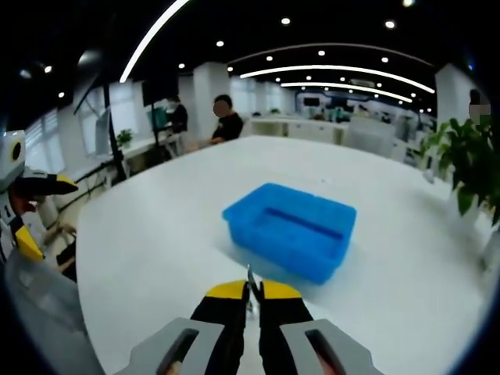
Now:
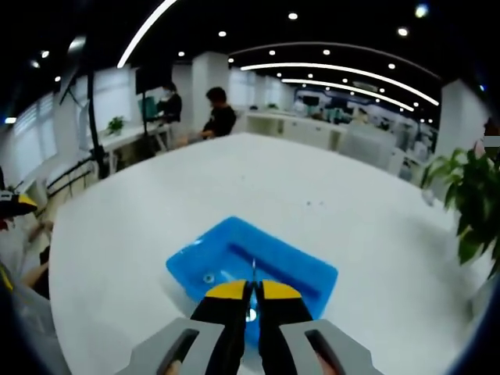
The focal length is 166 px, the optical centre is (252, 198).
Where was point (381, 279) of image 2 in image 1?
[391, 230]
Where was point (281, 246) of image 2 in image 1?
[308, 199]
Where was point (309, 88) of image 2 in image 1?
[309, 90]
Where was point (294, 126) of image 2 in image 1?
[298, 128]
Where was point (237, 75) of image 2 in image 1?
[238, 83]
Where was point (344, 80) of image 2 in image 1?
[342, 79]
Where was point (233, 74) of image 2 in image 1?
[233, 83]
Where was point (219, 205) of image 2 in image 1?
[248, 186]
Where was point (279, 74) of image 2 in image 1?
[278, 79]
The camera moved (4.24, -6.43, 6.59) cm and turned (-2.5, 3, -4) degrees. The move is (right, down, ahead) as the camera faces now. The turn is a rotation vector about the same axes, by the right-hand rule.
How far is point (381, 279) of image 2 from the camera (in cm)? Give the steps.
Match in image 1: (391, 230)
Lens distortion: too large to triangulate
Depth by eye: about 18.9 cm
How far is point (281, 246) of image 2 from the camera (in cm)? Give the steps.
Match in image 1: (308, 199)
Lens distortion: small
Corrected for the turn = (308, 199) rotated by (2.5, -3, 4) degrees = (299, 195)
Parallax in y = 195 - 246 = -51 px
Pixels from centre = 195 - 198 = -3 px
Depth = (focal length * move down - pixels from centre * move ahead) / parallax = (166 * (-6.43) - (-3) * 6.59) / (-51) = (-1067.38 - (-19.77)) / (-51) = -1047.61 / (-51) = 20.5 cm
